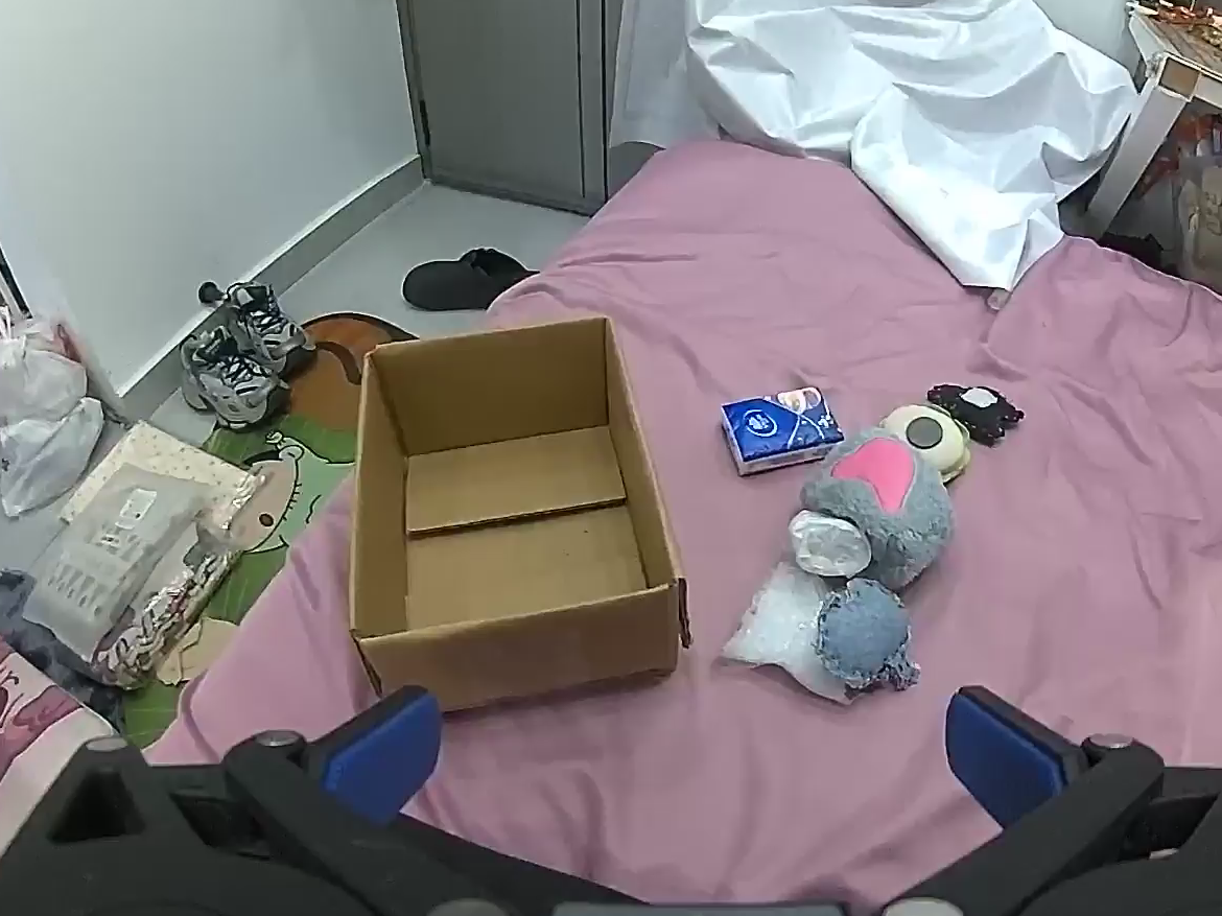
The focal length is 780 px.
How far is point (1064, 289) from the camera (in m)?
0.64
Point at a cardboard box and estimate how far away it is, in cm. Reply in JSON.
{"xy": [509, 533], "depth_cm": 46.3}
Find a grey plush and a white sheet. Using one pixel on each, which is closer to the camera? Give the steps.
Grey plush: at (910, 538), depth ≈ 39.8 cm
White sheet: at (794, 19), depth ≈ 77.7 cm
Compare the depths: 39.8 < 77.7
Closer to the camera: grey plush
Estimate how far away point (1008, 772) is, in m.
0.11
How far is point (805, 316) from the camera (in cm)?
60.1
